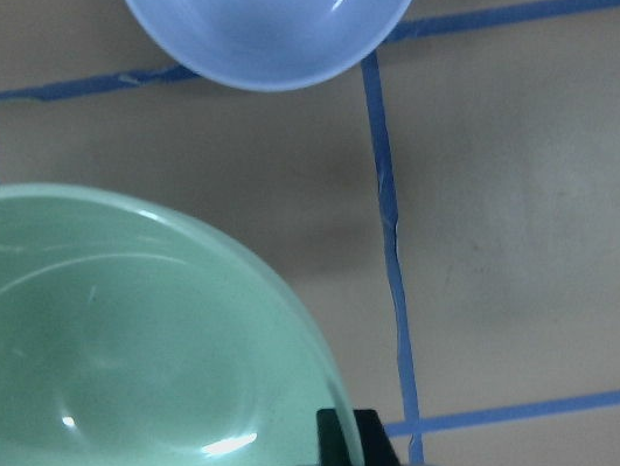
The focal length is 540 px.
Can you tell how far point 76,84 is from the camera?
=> 0.317 metres
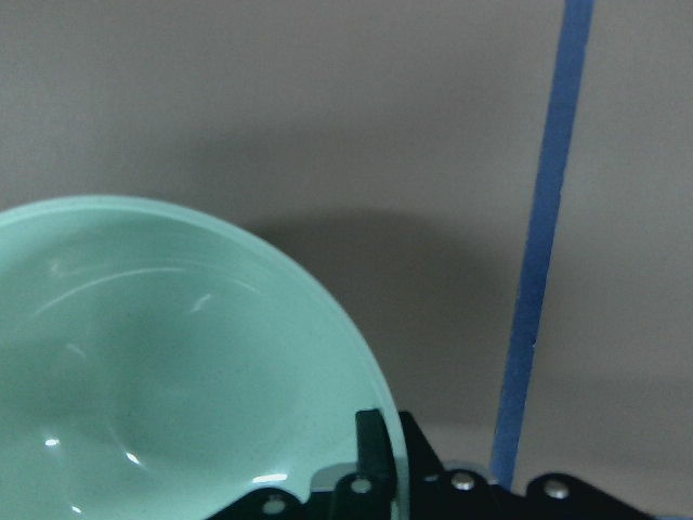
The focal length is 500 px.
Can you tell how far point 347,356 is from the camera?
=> 0.177 metres
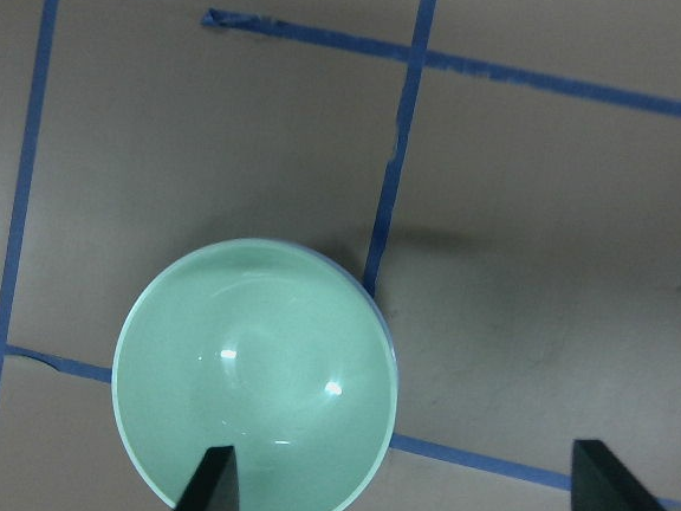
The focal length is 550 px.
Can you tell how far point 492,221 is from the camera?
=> 0.347 metres
